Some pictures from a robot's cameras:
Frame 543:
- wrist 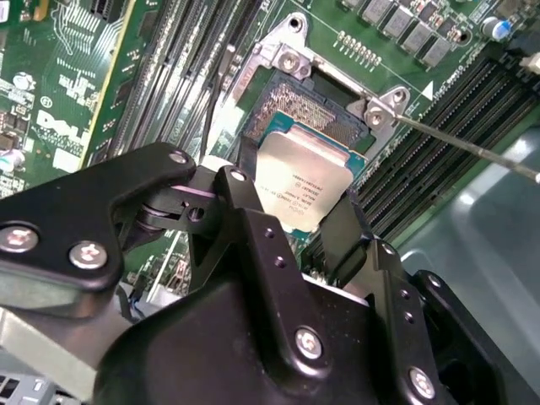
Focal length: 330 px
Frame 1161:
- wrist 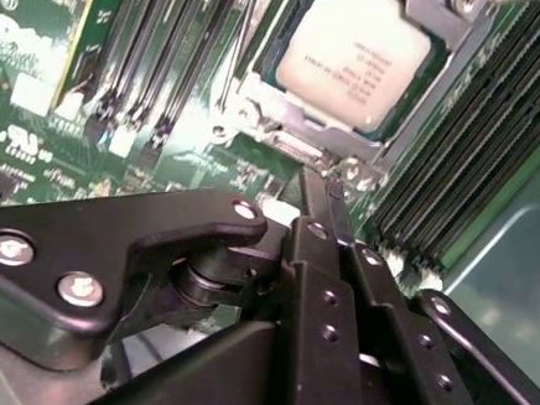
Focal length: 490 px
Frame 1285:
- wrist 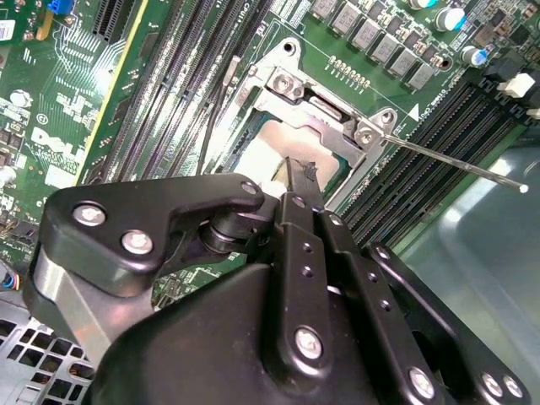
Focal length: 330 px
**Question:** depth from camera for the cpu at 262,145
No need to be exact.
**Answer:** 156 millimetres

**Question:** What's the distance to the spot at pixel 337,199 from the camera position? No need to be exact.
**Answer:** 178 millimetres

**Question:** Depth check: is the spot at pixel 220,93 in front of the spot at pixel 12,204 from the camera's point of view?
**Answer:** yep

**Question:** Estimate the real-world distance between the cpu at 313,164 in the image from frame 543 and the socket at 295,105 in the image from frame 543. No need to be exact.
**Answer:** 31 millimetres

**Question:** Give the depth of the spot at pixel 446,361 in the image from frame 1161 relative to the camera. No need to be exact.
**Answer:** 89 millimetres

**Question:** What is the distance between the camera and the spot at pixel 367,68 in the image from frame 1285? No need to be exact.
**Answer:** 146 millimetres

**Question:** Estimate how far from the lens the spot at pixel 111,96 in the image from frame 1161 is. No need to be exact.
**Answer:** 175 millimetres

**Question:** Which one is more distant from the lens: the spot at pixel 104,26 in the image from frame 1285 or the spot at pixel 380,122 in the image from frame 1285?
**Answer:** the spot at pixel 380,122 in the image from frame 1285

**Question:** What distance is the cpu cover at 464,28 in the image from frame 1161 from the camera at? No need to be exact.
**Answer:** 166 millimetres

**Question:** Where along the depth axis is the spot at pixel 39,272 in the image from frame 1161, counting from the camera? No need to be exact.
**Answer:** 68 millimetres

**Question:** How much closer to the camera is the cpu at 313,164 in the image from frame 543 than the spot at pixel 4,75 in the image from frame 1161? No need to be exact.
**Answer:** 39 millimetres

